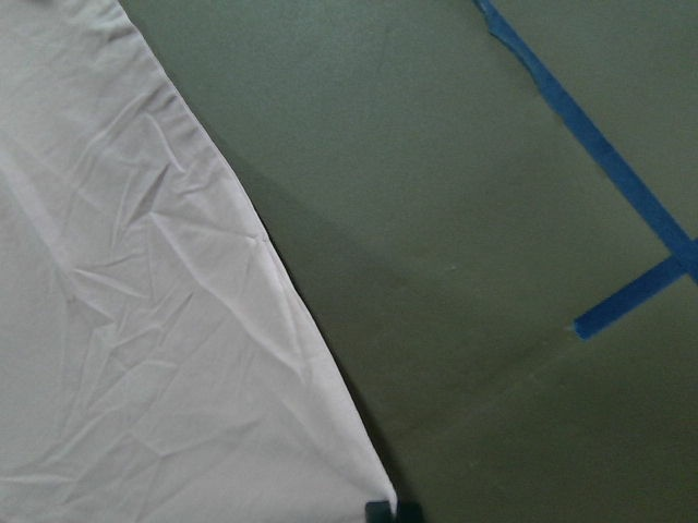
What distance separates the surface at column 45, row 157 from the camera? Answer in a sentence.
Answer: Relative to the camera, the surface at column 45, row 157 sits at a depth of 29.1 centimetres.
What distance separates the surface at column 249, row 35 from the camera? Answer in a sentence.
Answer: Relative to the camera, the surface at column 249, row 35 sits at a depth of 27.7 centimetres.
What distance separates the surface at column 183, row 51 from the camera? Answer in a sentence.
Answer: Relative to the camera, the surface at column 183, row 51 sits at a depth of 28.4 centimetres.
